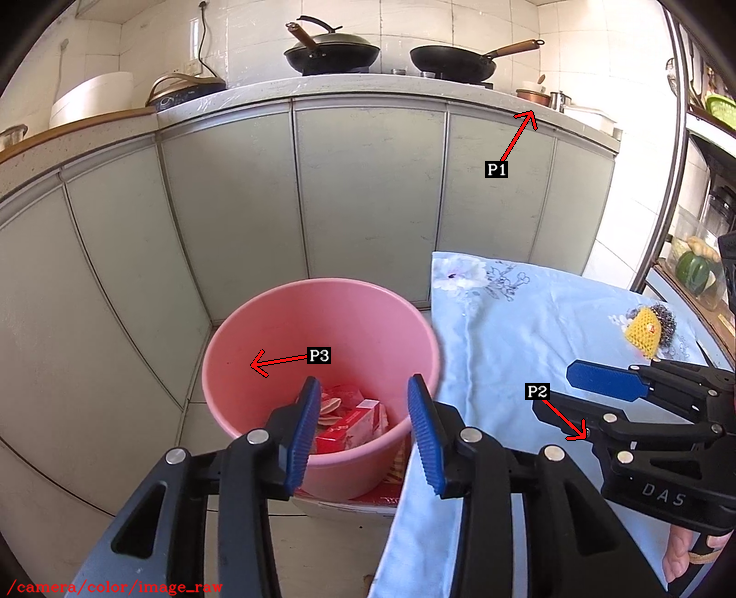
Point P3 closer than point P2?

no

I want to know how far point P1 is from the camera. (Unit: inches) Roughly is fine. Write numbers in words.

twenty-two inches

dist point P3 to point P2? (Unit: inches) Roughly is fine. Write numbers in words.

thirteen inches

